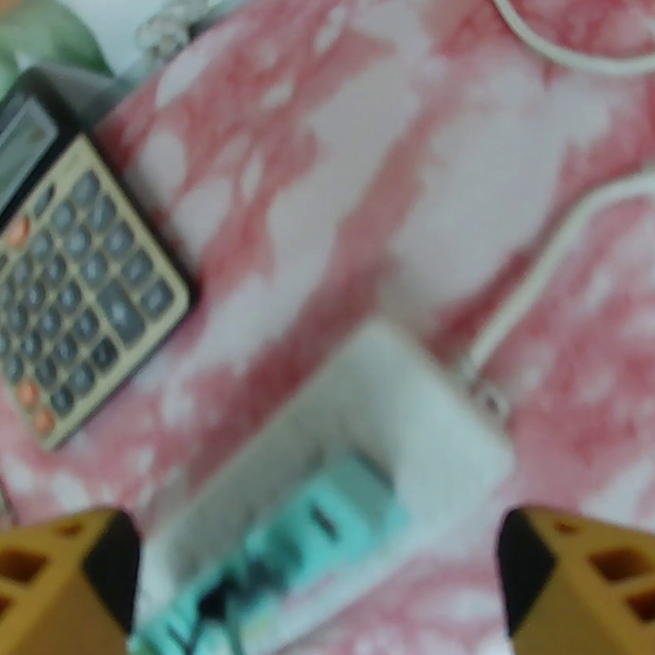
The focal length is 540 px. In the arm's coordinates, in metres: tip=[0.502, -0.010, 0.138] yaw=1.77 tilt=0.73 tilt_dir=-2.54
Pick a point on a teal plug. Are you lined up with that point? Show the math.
Teal plug: pixel (343, 504)
Going straight down, the gripper lands at: (419, 467)
Error right in the picture ≈ -0.016 m
Error up in the picture ≈ -0.005 m
Picture right, in the arm's axes = (cos(yaw), sin(yaw)) = (cos(1.77), sin(1.77)) = (-0.198, 0.980)
Picture up, in the arm's axes = (-sin(yaw), cos(yaw)) = (-0.980, -0.198)
Move = error right × picture right + error up × picture up = -0.016 × (-0.198, 0.980) + (-0.005) × (-0.980, -0.198) = (0.008, -0.015) m
Target = tip + move = (0.502, -0.010) + (0.008, -0.015) = (0.510, -0.025) m
Distance to move = √(0.008² + (-0.015)²) = 0.017 m
Lined up (within 0.02 m)? 0.017 < 0.02, so yes
